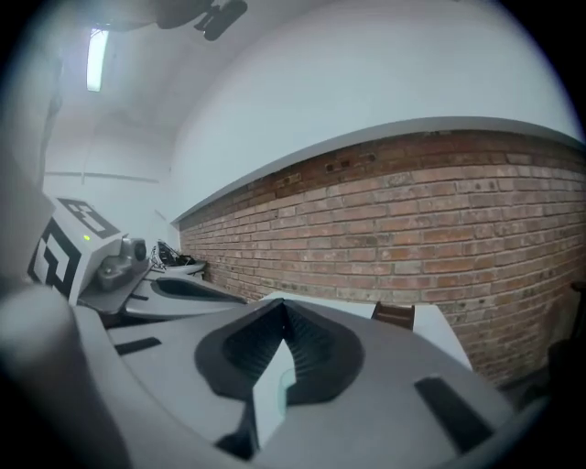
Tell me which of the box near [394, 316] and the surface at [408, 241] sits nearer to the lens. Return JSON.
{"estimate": "box near [394, 316]"}

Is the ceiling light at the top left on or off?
Switched on

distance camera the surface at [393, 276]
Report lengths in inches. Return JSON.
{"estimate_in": 18.2}

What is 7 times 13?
7 times 13 is 91.

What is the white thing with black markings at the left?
It is a white block-shaped object with bold black square marker patterns on its faces.

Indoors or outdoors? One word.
Indoors

